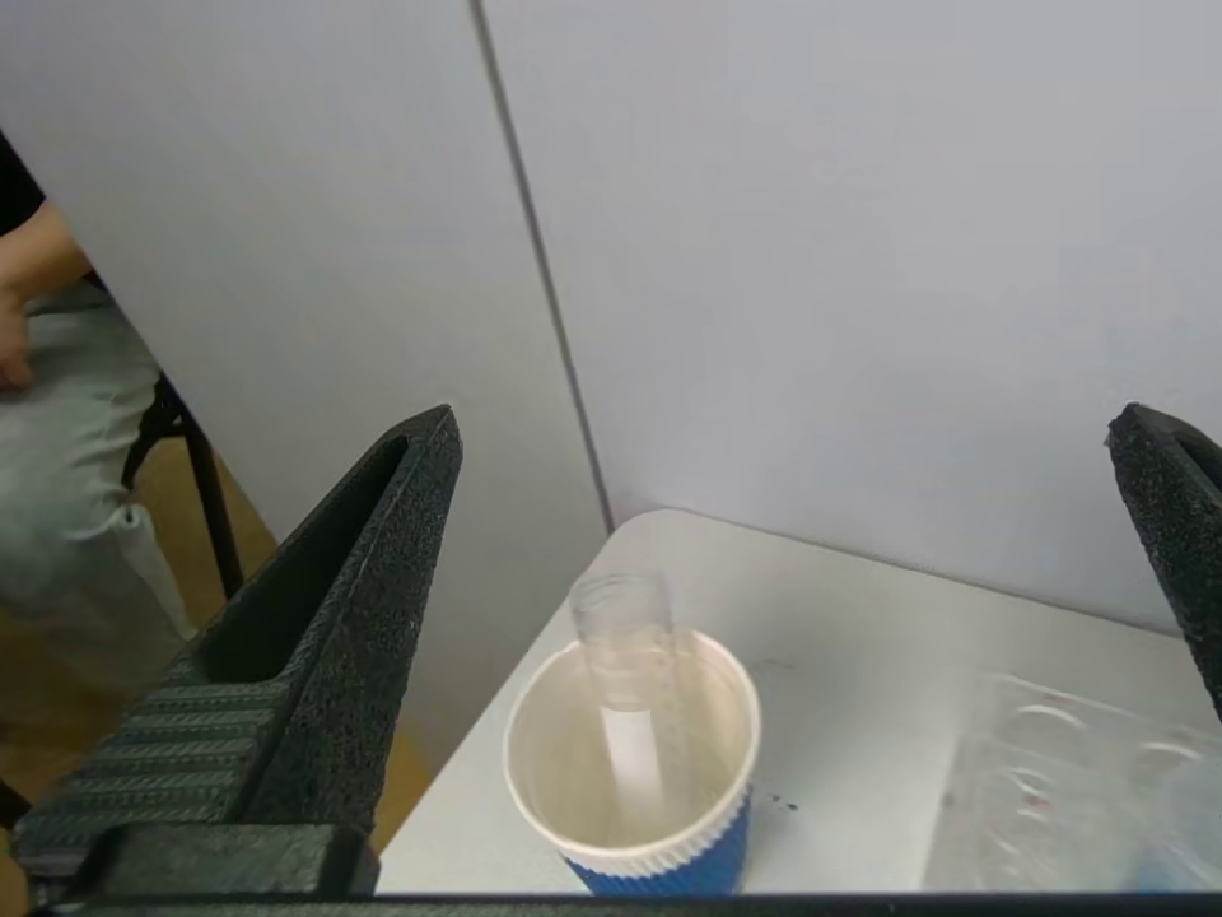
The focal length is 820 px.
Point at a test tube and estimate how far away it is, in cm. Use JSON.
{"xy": [638, 685], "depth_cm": 27.6}
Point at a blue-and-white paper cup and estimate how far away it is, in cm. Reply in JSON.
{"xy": [559, 772], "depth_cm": 27.1}
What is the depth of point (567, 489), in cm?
51.1
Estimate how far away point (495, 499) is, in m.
0.562
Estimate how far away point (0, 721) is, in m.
1.387
